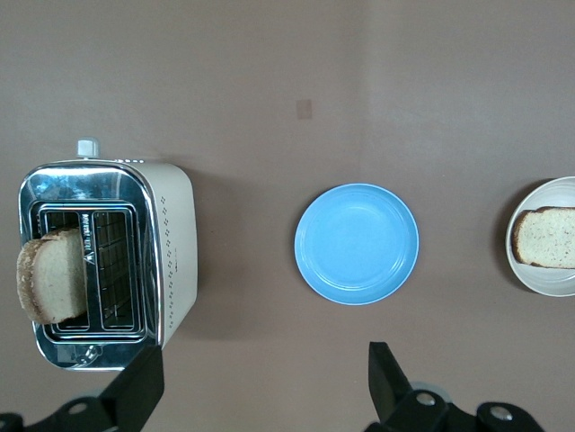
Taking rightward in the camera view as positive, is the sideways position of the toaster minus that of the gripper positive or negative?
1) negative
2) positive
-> 1
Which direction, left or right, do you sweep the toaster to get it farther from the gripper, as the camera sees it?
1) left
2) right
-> 1
